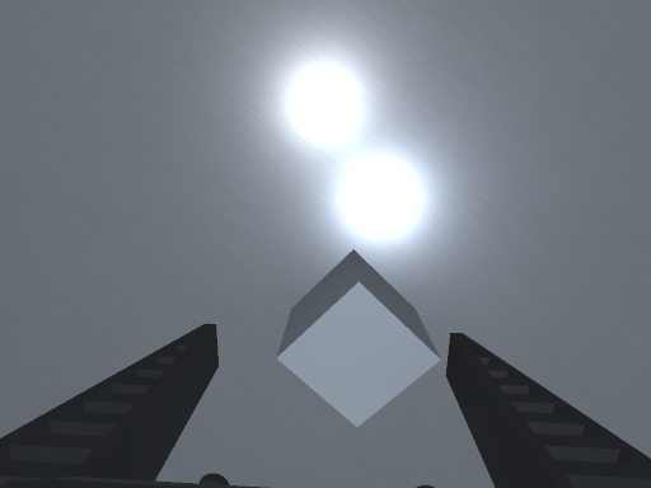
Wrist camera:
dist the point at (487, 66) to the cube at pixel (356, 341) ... 11.0 cm
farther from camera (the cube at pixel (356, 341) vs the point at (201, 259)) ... the point at (201, 259)
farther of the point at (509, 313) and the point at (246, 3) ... the point at (509, 313)
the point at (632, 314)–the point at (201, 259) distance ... 18.8 cm
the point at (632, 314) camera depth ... 14.9 cm
